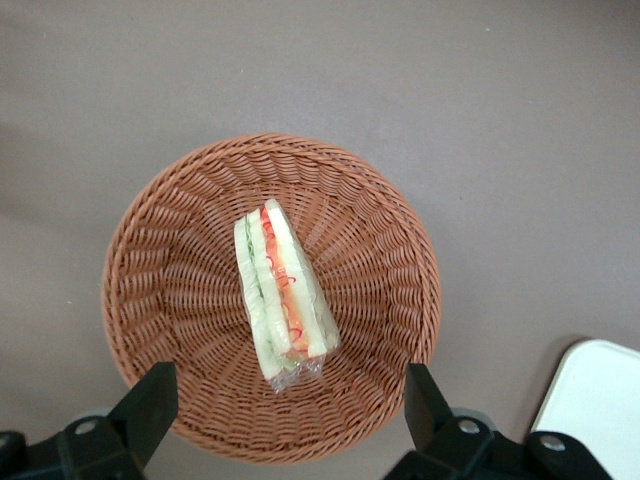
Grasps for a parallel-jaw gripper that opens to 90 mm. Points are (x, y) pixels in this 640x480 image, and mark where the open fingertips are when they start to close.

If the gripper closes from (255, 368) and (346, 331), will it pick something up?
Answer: Yes

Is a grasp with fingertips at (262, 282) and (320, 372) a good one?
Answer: No

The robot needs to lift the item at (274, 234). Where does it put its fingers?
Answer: [[234, 338], [333, 279]]

